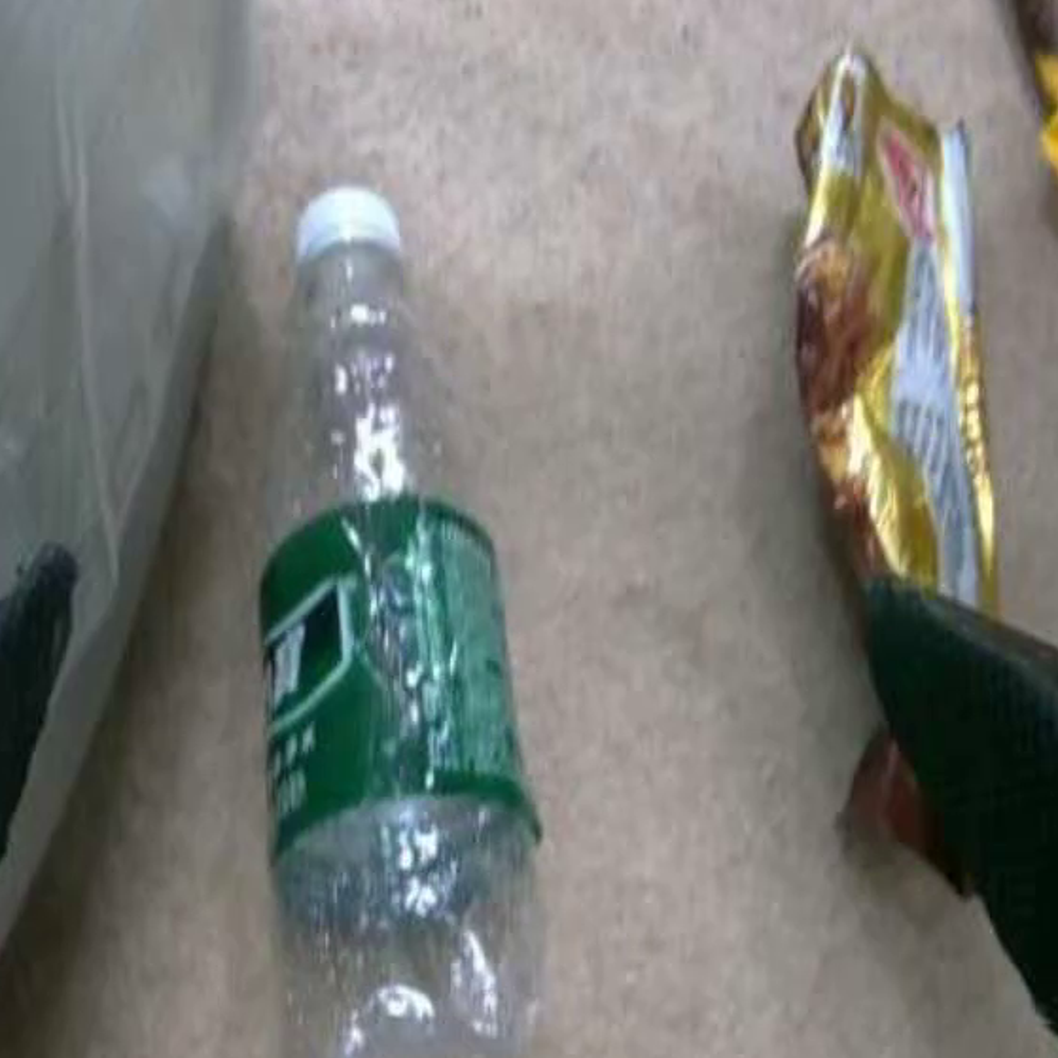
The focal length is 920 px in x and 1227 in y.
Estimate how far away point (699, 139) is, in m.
0.351
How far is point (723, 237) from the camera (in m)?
0.337
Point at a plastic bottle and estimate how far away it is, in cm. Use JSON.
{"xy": [396, 778], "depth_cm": 20.8}
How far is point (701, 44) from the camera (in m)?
0.368
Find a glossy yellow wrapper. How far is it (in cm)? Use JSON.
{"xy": [888, 337], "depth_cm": 29.1}
